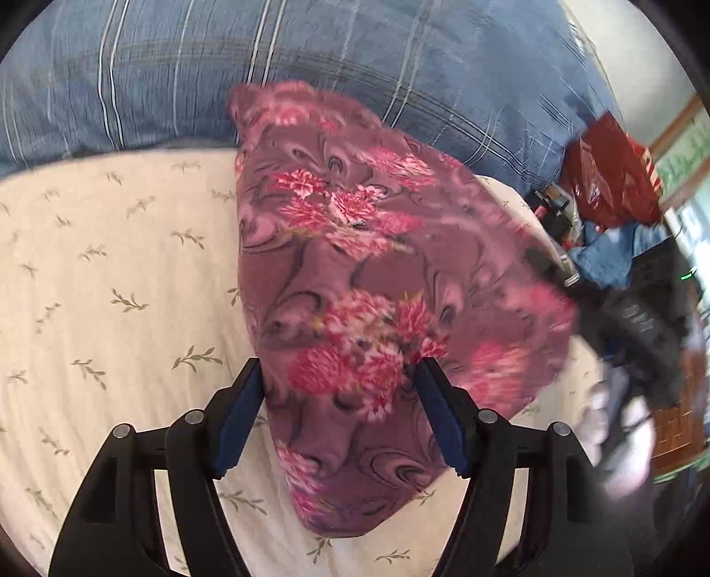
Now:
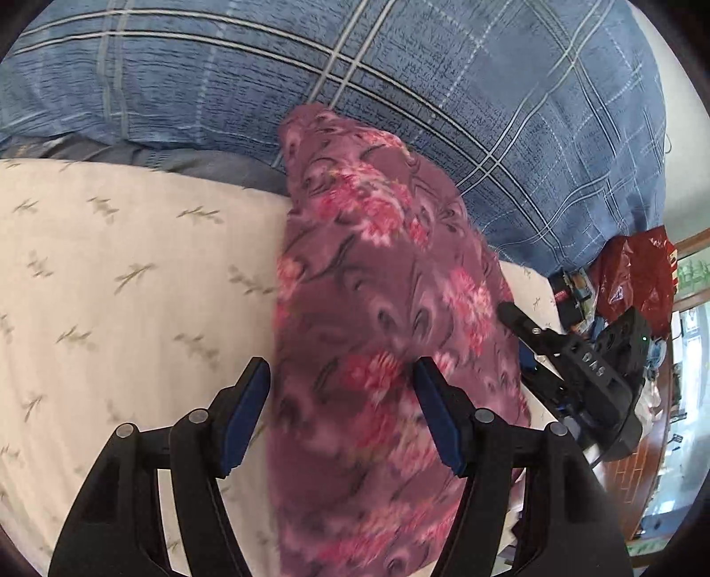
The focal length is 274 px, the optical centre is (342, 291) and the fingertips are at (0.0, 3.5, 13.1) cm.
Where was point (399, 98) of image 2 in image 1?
[309, 63]
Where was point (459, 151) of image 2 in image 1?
[372, 88]
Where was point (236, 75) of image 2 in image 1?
[195, 79]
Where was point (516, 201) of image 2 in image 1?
[443, 118]
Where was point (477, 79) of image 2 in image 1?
[364, 33]
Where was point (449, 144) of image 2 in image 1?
[362, 84]
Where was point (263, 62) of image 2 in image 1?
[210, 66]
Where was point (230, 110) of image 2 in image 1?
[196, 104]
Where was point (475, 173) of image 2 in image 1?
[394, 103]
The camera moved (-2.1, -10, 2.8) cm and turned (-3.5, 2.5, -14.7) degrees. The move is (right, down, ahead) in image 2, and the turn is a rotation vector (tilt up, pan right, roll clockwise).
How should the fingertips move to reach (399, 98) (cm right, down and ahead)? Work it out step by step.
Same point in image 1: (309, 63)
Lens distortion: too large to triangulate
Estimated depth ≈ 15.6 cm
Right of the camera ≈ 4.0 cm
Down from the camera ≈ -13.7 cm
From the fingertips = (right, down, depth) − fingertips = (4.0, -13.7, 15.6) − (0.0, 3.5, 13.1) = (4.0, -17.2, 2.5) cm
Between the fingers? no
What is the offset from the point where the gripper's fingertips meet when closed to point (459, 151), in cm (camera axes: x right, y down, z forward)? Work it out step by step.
Same point in image 1: (372, 88)
Lens distortion: too large to triangulate
Estimated depth ≈ 19.9 cm
Right of the camera ≈ 10.0 cm
Down from the camera ≈ -12.1 cm
From the fingertips = (right, down, depth) − fingertips = (10.0, -12.1, 19.9) − (0.0, 3.5, 13.1) = (10.0, -15.6, 6.8) cm
Between the fingers? no
